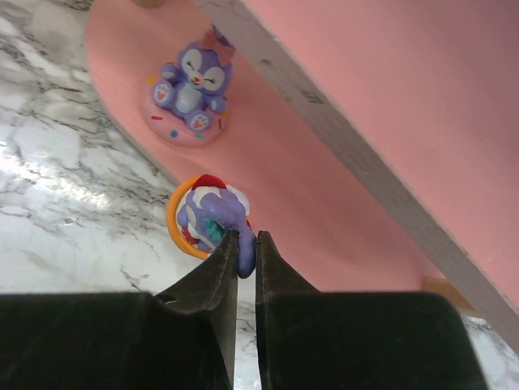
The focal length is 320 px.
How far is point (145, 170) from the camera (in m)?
0.249
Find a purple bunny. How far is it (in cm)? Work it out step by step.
Pixel: (193, 87)
Opposite edges: (178, 59), (225, 106)
Size in pixels = √((225 − 178)² + (106 − 59)²) = 66 px
Actual size ≈ 4.1 cm
Depth = focal length × actual size ÷ size in pixels = 320 × 4.1 ÷ 66 = 19.9 cm
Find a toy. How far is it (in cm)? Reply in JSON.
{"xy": [206, 207], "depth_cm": 15.5}
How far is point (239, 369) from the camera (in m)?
0.252
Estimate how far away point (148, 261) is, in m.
0.240
